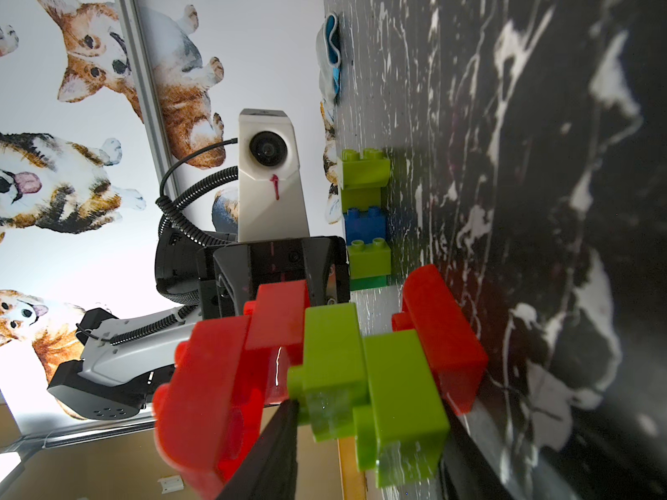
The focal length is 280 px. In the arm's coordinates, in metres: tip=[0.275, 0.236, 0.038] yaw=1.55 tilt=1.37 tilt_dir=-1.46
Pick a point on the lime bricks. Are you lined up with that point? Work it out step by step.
Lime bricks: pixel (396, 389)
Spot straight below the gripper: (371, 414)
Error right in the image ≈ 0.008 m
Error up in the image ≈ 0.026 m
Image right, in the arm's axes = (cos(yaw), sin(yaw)) = (cos(1.55), sin(1.55)) = (0.021, 1.000)
Image up, in the arm's axes = (-sin(yaw), cos(yaw)) = (-1.000, 0.021)
Move = error right × image right + error up × image up = 0.008 × (0.021, 1.000) + 0.026 × (-1.000, 0.021) = (-0.026, 0.009) m
Goal = tip + move = (0.275, 0.236) + (-0.026, 0.009) = (0.249, 0.245) m
Length of the move = √((-0.026)² + 0.009²) = 0.028 m
Lined up (within 0.02 m)? 0.028 ≥ 0.02, so no
